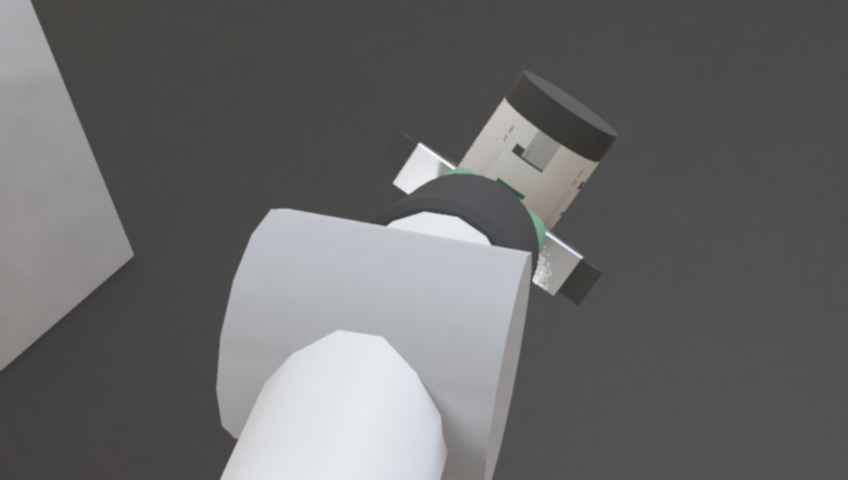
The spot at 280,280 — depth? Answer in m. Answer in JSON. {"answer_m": 0.3}
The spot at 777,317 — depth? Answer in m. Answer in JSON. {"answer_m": 1.6}
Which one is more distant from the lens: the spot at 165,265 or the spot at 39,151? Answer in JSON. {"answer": "spot at 165,265"}
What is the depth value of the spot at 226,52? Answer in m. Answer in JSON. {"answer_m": 1.9}
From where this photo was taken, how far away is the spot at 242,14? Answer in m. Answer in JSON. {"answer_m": 2.0}
